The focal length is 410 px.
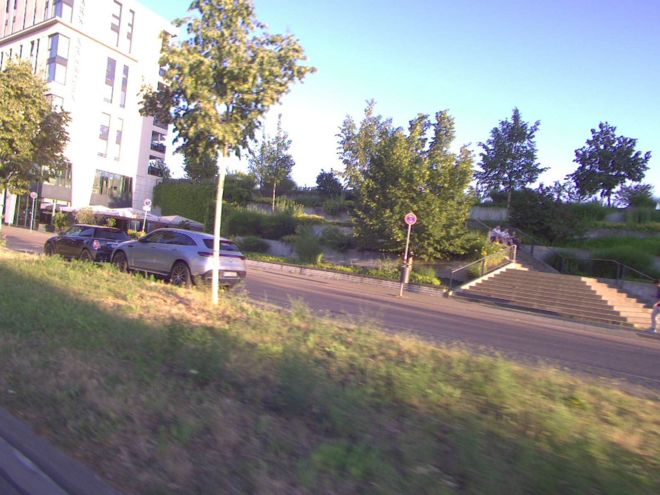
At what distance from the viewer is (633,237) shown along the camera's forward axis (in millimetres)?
22160

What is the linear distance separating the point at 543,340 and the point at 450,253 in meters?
11.6

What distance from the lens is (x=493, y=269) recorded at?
19044mm

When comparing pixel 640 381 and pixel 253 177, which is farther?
pixel 253 177

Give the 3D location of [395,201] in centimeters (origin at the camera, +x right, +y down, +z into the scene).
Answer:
(286, -191, 1773)

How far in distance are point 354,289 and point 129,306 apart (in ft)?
35.6

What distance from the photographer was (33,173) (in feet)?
44.6

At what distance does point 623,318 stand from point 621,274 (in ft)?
19.0

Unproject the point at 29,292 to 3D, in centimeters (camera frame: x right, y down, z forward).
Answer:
(-541, 78, 730)

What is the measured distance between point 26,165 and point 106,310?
9.76 m

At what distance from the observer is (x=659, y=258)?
19.7 m

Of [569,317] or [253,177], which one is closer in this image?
[569,317]

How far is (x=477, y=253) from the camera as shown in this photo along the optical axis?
2005cm

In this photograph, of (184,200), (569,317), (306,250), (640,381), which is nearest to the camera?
(640,381)

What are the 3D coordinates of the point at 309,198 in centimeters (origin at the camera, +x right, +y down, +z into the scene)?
(-154, -360, 3127)

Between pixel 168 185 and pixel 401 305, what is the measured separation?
136 feet

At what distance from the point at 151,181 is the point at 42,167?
37.8m

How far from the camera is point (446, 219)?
15.9 meters

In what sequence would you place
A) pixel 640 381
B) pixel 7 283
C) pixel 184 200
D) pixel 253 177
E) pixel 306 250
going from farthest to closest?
pixel 184 200, pixel 253 177, pixel 306 250, pixel 7 283, pixel 640 381

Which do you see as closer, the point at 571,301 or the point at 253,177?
the point at 571,301

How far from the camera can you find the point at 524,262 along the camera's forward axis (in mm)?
20626

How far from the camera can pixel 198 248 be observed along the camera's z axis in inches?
436

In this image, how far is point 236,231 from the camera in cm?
2774
